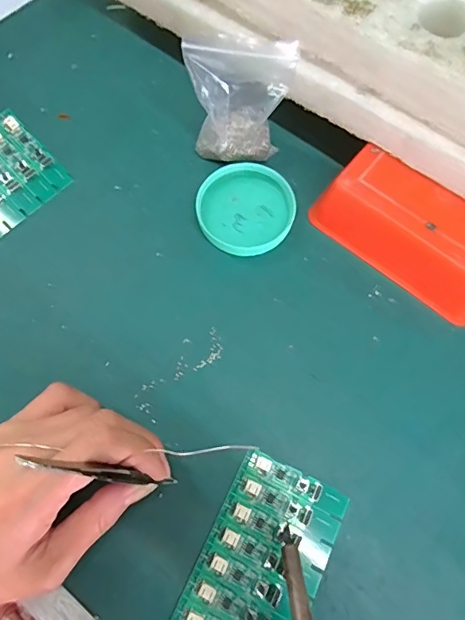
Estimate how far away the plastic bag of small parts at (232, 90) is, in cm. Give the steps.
Edge pixels: (233, 35), (233, 162)
True span ≈ 8.4 cm
Span in pixels = 162 − 35 = 127 px
Focal length ≈ 450 px
Distance from the camera = focal length × true span ÷ span in pixels = 450 × 8.4 ÷ 127 = 29.8 cm
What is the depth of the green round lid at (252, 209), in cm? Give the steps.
Edge pixels: (195, 209), (297, 209)
True span ≈ 7.1 cm
Span in pixels = 297 − 195 = 102 px
Distance from the camera = focal length × true span ÷ span in pixels = 450 × 7.1 ÷ 102 = 31.3 cm
